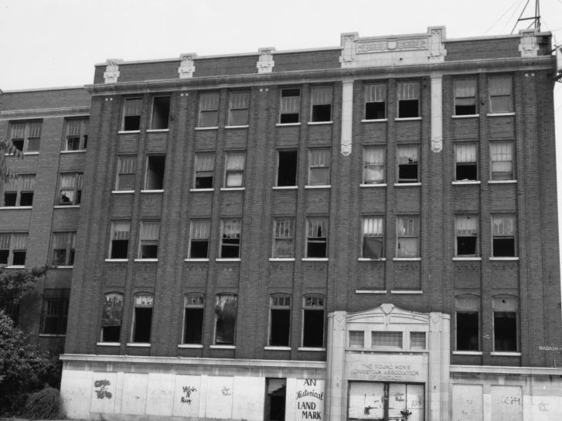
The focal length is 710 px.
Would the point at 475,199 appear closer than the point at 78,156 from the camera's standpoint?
Yes

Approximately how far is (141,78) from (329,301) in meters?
17.1

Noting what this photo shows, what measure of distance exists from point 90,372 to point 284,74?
62.2 feet

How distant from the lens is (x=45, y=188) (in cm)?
4274

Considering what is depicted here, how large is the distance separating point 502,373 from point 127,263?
20.1 m

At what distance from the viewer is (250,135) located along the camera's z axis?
38.5 m

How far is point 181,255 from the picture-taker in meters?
37.9

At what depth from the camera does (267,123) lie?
3853cm

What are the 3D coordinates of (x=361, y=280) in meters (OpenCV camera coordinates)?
(4.02, 3.52, 35.17)

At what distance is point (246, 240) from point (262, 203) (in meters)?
2.15

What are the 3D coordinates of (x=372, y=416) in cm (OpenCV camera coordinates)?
(431, 975, 3317)

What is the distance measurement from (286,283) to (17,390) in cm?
1534

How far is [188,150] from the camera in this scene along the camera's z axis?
129 feet

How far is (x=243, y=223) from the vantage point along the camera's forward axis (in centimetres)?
3740

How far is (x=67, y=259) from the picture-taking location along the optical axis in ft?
136

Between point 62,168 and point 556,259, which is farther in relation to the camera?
point 62,168

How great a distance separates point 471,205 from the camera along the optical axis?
3491cm

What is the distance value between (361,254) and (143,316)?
12.2m

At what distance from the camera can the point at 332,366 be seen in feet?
111

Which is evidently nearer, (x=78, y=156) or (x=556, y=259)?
(x=556, y=259)

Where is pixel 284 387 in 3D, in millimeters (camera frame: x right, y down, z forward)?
(154, 8740, 34734)
